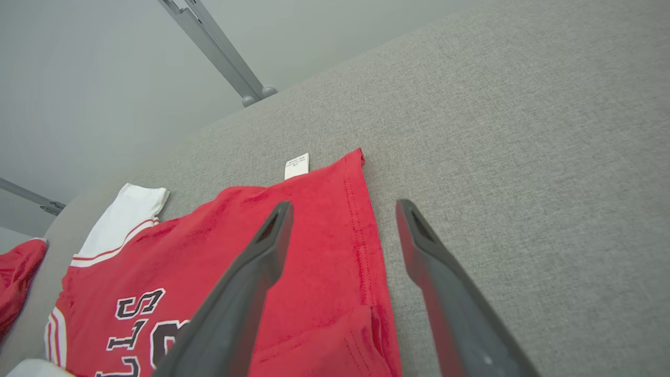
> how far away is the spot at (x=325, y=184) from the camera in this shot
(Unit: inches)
9.2 inches
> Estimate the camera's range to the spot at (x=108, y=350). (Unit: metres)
0.244 metres
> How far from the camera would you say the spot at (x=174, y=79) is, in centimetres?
66.1 centimetres
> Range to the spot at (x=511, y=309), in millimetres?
147 millimetres
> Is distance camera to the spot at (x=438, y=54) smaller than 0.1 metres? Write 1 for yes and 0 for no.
0
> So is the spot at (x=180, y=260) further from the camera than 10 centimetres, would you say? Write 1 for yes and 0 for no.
1
